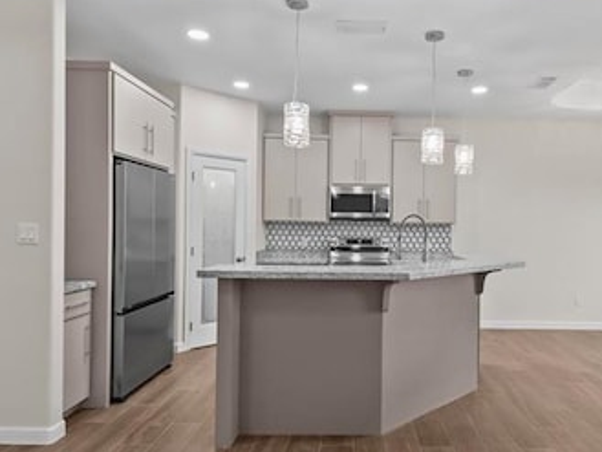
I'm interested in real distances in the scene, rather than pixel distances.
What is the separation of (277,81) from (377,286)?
291 centimetres

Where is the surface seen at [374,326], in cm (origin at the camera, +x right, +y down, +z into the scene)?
(46, 62, 335)

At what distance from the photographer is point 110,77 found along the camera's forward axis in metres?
4.03

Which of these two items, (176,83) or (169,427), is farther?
(176,83)

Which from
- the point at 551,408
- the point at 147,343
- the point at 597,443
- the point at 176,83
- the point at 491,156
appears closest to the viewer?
the point at 597,443

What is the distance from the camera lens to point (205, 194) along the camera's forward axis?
6.01 m

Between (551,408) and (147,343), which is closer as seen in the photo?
(551,408)

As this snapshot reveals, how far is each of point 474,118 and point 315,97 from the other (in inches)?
84.0

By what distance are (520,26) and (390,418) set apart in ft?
9.13

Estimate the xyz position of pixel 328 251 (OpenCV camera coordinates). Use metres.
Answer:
(0.37, 0.32, 6.85)

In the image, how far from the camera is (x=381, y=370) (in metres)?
3.35

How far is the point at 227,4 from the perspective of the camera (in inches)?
141

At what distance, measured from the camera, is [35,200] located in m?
3.37

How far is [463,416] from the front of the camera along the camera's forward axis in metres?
3.63

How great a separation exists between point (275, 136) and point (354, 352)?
3847mm

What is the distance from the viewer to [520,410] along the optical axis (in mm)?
3705

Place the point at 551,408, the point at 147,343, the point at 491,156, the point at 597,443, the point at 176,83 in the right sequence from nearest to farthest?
the point at 597,443
the point at 551,408
the point at 147,343
the point at 176,83
the point at 491,156

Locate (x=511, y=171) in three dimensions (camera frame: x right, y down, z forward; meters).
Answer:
(2.72, -0.70, 6.78)

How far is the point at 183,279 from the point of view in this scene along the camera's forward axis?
572 centimetres

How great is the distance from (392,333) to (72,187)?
8.00 feet

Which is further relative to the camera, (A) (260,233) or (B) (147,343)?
(A) (260,233)

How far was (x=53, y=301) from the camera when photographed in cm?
338

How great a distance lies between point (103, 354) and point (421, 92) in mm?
3865
